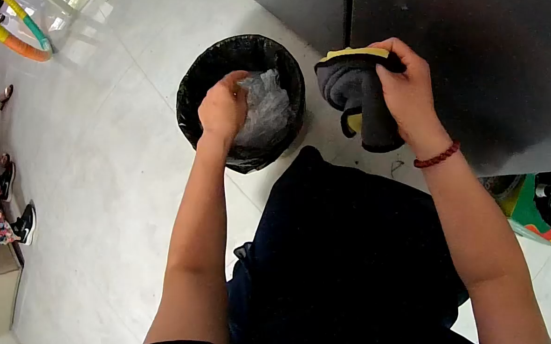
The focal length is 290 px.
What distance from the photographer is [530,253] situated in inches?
26.18

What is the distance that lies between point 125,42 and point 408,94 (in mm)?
1164

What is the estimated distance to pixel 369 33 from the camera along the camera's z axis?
20.95 inches

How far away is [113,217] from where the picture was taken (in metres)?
0.963

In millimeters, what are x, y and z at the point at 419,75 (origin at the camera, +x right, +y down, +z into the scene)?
(154, -105, 271)

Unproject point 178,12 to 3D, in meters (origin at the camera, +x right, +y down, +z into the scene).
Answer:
(-0.399, -0.603, 0.948)

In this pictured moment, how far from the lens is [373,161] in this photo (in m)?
0.763

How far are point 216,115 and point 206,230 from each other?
169mm

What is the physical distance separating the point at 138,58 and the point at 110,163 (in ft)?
1.342

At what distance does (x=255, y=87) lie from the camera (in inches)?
23.56

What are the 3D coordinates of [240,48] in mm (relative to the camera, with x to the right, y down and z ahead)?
(-79, -254, 556)

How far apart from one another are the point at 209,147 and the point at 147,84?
0.695 metres

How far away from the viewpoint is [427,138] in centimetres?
27.9

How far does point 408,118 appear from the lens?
282 mm

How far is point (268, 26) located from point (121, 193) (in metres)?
0.769

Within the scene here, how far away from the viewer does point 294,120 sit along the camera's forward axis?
1.730ft

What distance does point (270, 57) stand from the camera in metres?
0.554
